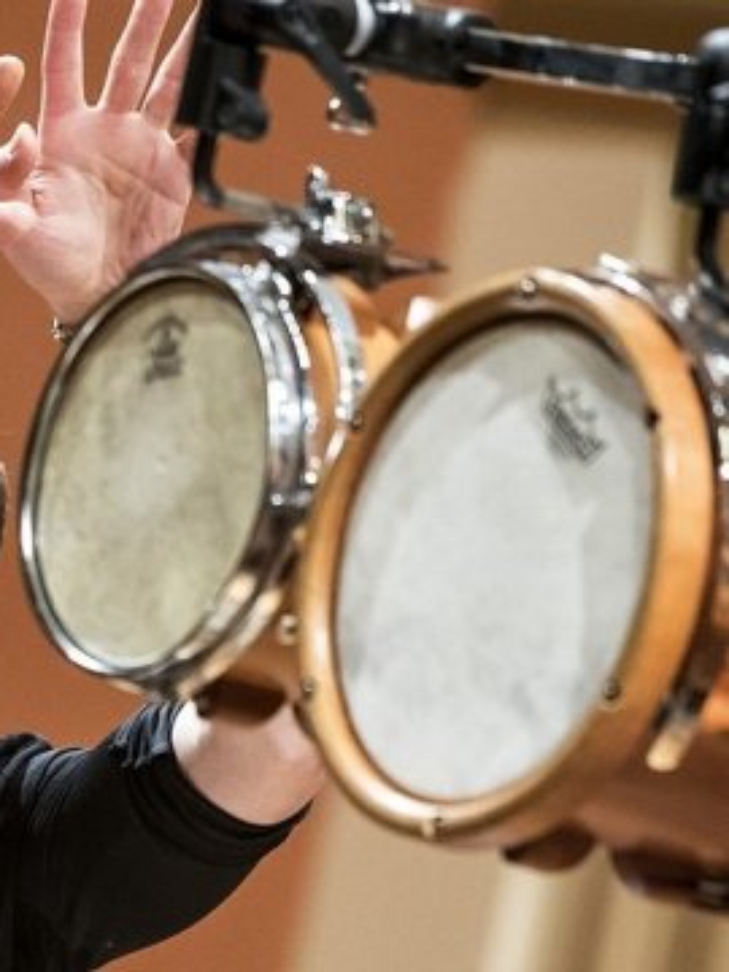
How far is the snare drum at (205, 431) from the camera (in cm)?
635.7
